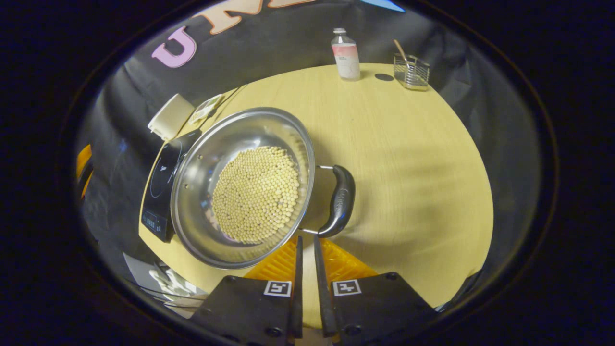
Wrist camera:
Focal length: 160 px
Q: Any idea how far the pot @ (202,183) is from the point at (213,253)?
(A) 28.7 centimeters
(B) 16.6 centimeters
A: B
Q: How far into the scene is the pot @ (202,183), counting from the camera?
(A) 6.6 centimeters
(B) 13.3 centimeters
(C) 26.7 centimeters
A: C
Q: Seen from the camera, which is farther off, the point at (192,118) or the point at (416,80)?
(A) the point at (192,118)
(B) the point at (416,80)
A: A
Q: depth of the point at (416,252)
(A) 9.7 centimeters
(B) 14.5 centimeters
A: B
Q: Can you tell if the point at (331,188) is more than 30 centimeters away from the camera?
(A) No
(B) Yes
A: A
